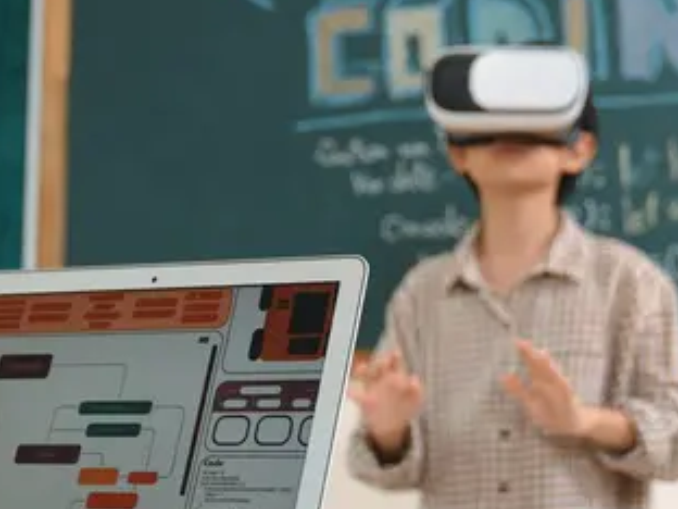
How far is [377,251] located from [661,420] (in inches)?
36.0

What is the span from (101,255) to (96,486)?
191 cm

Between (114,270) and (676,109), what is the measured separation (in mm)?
1569

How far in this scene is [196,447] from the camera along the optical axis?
129 cm

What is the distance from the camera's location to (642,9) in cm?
283

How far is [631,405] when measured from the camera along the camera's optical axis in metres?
2.16

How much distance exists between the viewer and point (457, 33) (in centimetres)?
295

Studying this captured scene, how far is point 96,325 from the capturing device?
139 cm

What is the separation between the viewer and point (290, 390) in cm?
129

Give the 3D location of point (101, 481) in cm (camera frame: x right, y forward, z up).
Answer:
(-18, 132, -17)

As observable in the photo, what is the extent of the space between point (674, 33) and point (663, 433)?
0.89m

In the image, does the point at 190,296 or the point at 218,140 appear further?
the point at 218,140

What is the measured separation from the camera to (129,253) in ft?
10.4

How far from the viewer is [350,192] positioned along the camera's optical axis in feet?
9.83

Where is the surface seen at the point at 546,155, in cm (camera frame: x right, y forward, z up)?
(27, 229, 13)

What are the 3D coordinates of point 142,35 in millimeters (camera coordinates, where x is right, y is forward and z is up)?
(-361, 3226, 401)

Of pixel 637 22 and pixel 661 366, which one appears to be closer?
pixel 661 366

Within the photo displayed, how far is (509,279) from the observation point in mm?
2358

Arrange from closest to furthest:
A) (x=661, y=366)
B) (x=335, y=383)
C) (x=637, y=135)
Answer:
1. (x=335, y=383)
2. (x=661, y=366)
3. (x=637, y=135)

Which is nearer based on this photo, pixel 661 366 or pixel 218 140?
pixel 661 366

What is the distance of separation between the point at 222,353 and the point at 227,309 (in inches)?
1.5

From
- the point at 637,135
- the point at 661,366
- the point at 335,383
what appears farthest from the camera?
the point at 637,135

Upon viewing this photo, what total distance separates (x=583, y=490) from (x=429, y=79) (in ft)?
1.85
